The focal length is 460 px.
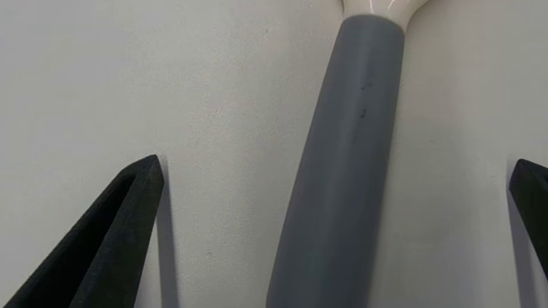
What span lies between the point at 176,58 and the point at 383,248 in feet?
0.258

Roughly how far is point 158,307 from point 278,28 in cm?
8.5

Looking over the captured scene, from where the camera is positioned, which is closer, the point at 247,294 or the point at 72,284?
the point at 72,284

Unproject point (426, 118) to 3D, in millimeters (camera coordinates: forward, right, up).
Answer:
(128, 43, 10)

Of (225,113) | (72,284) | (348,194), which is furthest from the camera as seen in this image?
(225,113)

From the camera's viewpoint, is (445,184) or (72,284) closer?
(72,284)

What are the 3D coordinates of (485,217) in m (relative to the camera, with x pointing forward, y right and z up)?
(0.123, 0.059, -0.018)

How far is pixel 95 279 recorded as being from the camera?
8.0 cm

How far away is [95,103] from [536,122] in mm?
125

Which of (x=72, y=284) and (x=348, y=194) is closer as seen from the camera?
(x=72, y=284)

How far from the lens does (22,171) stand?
0.132 metres

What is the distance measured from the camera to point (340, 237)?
10.6cm

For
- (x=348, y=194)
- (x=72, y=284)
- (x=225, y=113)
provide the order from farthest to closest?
1. (x=225, y=113)
2. (x=348, y=194)
3. (x=72, y=284)

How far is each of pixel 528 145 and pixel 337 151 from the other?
0.059 metres

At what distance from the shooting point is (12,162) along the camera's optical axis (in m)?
0.133

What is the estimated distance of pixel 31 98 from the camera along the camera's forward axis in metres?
0.135

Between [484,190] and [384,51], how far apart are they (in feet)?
0.157

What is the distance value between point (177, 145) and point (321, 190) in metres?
0.045

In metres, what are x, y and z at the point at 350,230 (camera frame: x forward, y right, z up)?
(0.107, 0.018, -0.018)

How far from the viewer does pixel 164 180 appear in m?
0.130

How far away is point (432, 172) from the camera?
126mm

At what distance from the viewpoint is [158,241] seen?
127 millimetres

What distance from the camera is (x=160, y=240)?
0.127 meters
